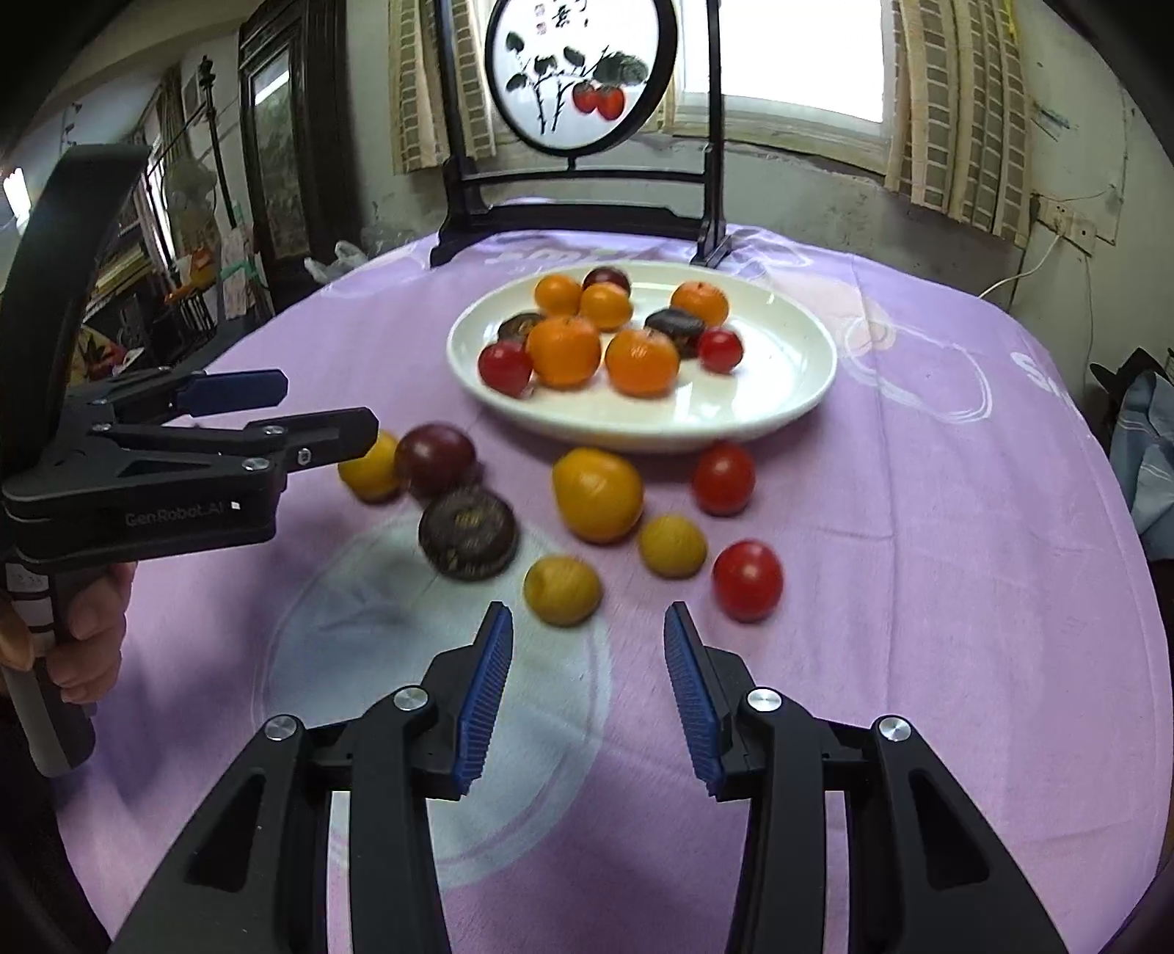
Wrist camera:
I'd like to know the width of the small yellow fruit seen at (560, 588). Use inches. The small yellow fruit seen at (560, 588): about 1.2 inches.
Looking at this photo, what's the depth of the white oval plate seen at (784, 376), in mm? Roughly 273 millimeters from the viewpoint.
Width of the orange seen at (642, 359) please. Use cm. Close to 4.3 centimeters.
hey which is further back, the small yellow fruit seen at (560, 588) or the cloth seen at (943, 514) The cloth lies farther out.
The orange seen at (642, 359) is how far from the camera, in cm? The orange seen at (642, 359) sits about 24.4 centimeters away.
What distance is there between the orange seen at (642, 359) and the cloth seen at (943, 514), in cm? Best guess: 19.3 centimeters.
